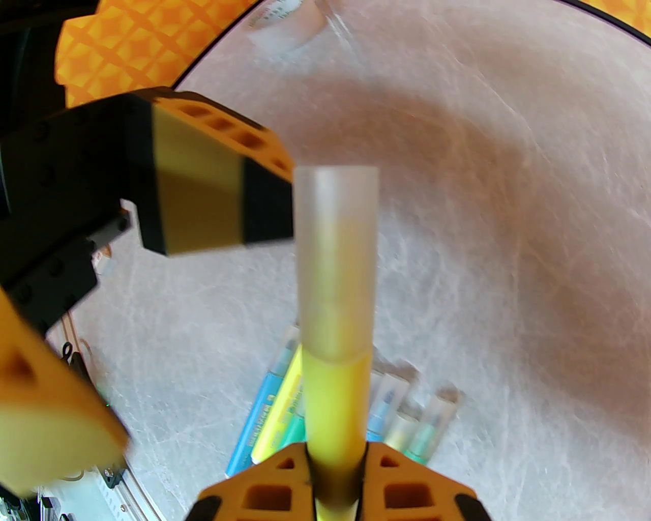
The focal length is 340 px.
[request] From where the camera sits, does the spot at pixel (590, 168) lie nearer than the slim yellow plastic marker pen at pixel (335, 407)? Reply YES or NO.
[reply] NO
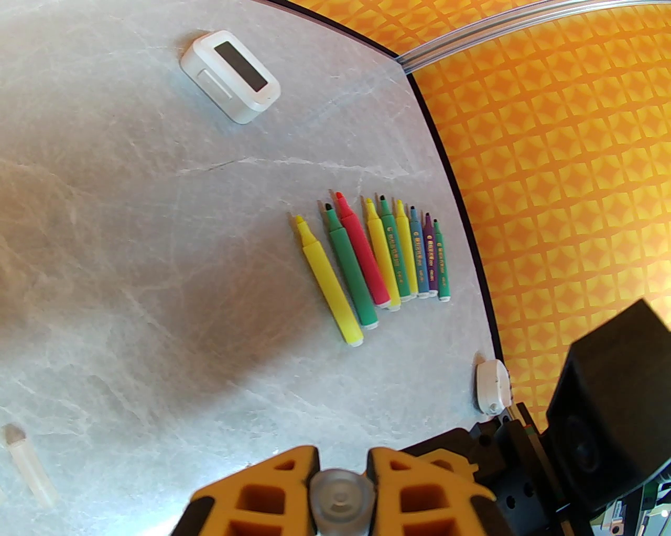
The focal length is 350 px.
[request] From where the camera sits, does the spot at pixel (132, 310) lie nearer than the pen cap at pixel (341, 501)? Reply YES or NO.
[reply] NO
